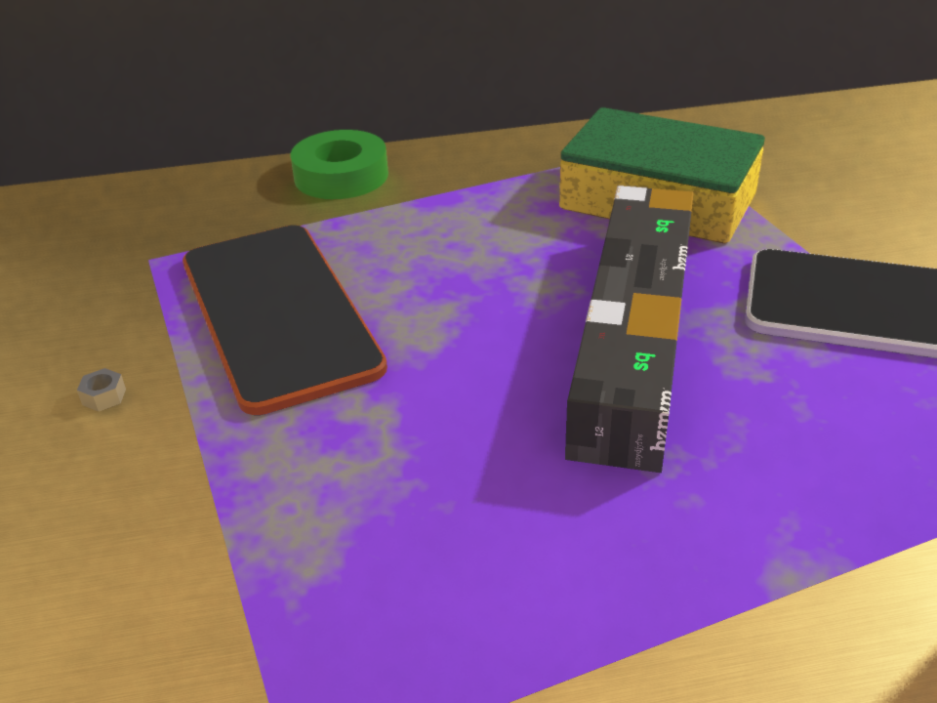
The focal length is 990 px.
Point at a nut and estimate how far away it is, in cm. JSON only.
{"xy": [101, 390], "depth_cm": 48.9}
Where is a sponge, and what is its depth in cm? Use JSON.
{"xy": [663, 166], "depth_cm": 58.8}
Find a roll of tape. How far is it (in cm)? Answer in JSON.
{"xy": [344, 174], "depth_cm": 64.2}
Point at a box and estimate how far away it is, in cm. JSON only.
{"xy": [631, 334], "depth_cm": 46.5}
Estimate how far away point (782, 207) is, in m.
0.62
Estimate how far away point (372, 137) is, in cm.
68.1
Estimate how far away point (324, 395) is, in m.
0.49
